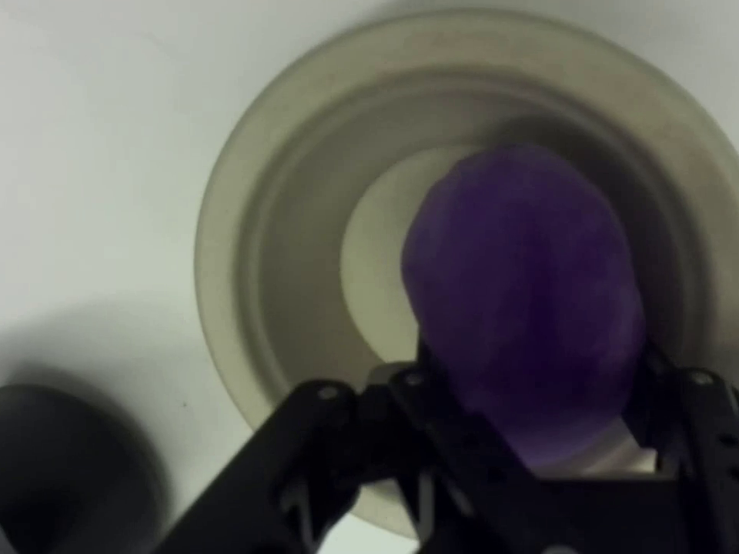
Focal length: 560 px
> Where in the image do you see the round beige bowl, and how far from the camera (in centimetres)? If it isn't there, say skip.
<226, 231>, 16.5 cm
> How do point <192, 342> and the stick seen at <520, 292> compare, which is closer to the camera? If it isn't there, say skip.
skip
